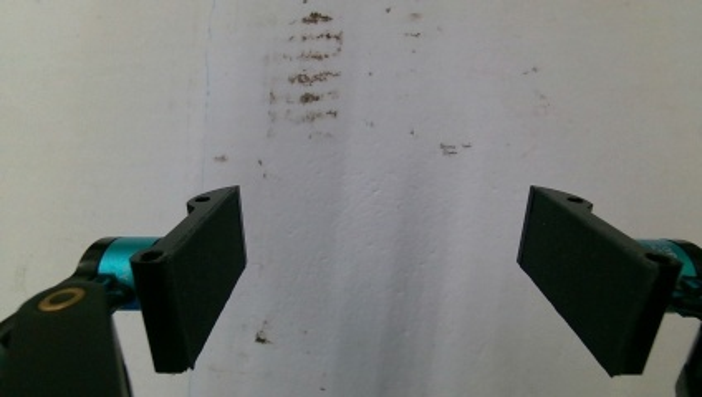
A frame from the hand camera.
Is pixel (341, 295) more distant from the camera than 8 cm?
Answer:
Yes
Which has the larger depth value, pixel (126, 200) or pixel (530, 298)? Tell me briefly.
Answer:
I think pixel (126, 200).
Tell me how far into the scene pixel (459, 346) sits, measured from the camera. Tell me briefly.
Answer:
Roughly 18.3 cm.
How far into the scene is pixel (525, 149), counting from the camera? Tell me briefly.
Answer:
18.4 cm, roughly.
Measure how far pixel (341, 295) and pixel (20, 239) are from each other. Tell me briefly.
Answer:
Roughly 20.2 cm.
